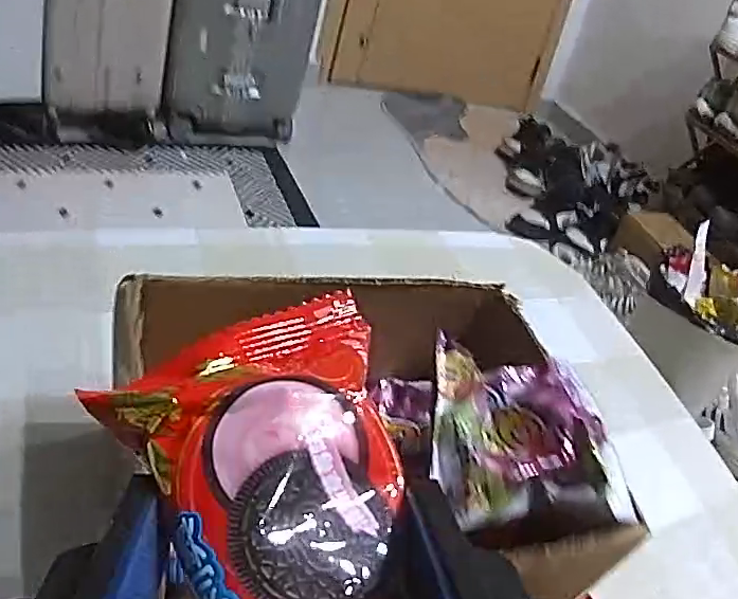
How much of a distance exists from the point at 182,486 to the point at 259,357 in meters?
0.031

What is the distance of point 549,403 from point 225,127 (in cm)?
166.1

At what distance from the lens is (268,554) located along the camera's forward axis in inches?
3.91

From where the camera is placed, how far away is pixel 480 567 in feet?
0.294

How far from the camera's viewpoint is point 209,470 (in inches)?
4.13

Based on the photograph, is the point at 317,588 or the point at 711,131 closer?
the point at 317,588

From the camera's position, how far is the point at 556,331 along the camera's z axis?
50.4cm

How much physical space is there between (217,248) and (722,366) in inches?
39.28

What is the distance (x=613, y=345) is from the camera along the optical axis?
20.17 inches

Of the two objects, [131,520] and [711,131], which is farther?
[711,131]

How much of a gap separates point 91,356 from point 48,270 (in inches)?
3.48

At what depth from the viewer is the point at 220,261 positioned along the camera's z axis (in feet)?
1.508

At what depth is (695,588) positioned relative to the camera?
1.092ft

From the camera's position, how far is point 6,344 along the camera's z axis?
33.7 centimetres

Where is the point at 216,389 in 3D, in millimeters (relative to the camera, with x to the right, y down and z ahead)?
(-28, 16, 115)

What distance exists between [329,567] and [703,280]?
1224 millimetres

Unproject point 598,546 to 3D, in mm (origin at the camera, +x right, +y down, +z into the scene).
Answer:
(86, 88, 215)

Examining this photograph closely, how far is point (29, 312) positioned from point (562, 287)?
1.416 ft

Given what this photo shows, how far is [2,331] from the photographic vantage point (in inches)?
13.52

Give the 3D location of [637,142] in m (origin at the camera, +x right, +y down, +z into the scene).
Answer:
(1.133, -0.660, 2.506)
